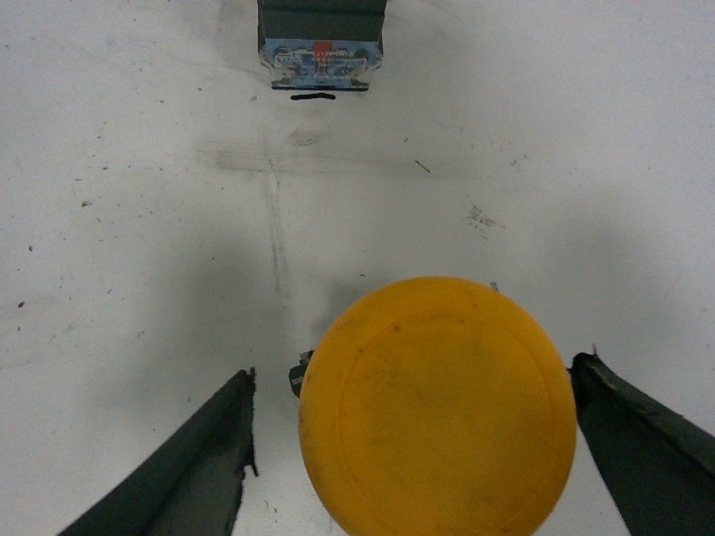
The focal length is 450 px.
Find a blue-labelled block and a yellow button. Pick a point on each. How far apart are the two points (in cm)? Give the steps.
Blue-labelled block: at (318, 57), depth ≈ 13.2 cm
Yellow button: at (436, 408), depth ≈ 7.3 cm
Difference across the image ≈ 9.0 cm
Depth difference = 13.2 − 7.3 = 5.9 cm
Total distance = √(difference across the image² + depth difference²) = √(9.0² + 5.9²) = 10.8 cm
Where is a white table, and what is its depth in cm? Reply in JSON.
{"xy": [135, 223], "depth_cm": 13.7}
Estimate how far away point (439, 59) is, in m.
0.16
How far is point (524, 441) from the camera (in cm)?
7.5
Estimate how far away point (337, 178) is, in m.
0.15
